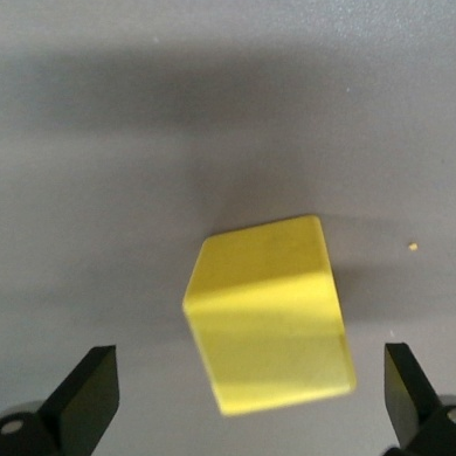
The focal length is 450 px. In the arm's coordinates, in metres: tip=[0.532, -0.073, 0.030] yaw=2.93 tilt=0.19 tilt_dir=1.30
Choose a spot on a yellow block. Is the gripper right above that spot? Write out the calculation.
Yellow block: at (273, 315)
Spot straight below the gripper: (251, 352)
Offset right in the picture ≈ 0.009 m
Offset up in the picture ≈ 0.022 m
Picture right, in the arm's axes = (cos(yaw), sin(yaw)) = (cos(2.93), sin(2.93)) = (-0.978, 0.210)
Picture up, in the arm's axes = (-sin(yaw), cos(yaw)) = (-0.210, -0.978)
Move = offset right * picture right + offset up * picture up = 0.009 * (-0.978, 0.210) + 0.022 * (-0.210, -0.978) = (-0.013, -0.020) m
New position = tip + move = (0.532, -0.073) + (-0.013, -0.020) = (0.519, -0.093) m
Length of the move = sqrt((-0.013)^2 + (-0.020)^2) = 0.024 m
Lined up (within 0.02 m)? 0.024 >= 0.02, so no
